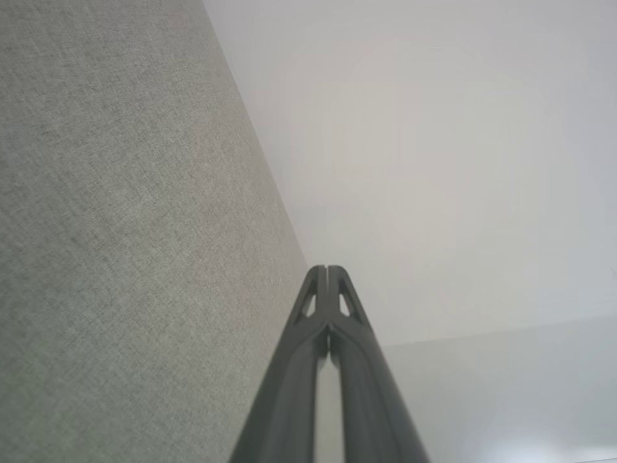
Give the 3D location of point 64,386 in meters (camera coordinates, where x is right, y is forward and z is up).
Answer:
(-0.104, 0.138, -0.066)

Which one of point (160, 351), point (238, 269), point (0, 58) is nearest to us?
point (0, 58)

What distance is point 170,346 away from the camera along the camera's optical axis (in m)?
0.19

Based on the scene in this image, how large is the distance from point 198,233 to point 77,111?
0.333 feet

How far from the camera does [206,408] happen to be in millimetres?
210

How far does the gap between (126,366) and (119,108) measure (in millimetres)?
145

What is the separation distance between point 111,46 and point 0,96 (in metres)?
0.08

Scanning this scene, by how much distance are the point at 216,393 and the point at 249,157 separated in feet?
0.75

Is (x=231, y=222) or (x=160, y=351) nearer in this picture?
(x=160, y=351)

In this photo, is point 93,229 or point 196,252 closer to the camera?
point 93,229

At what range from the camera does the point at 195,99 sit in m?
0.27

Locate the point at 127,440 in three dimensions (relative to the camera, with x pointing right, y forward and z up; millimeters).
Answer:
(-90, 160, -104)

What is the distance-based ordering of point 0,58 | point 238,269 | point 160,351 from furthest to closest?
point 238,269
point 160,351
point 0,58

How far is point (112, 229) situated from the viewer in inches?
6.67

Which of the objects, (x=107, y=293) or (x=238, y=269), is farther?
(x=238, y=269)

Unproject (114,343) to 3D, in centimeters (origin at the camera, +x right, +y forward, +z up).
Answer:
(-9.6, 16.0, -5.5)

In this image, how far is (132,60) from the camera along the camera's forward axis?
8.08 inches

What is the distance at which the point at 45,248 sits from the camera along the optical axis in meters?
0.14

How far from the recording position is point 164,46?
241 millimetres

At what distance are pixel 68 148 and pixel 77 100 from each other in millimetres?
29

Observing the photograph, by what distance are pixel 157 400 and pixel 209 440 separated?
0.06 m

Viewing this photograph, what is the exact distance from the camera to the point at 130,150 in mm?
190

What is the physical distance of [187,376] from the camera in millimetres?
200
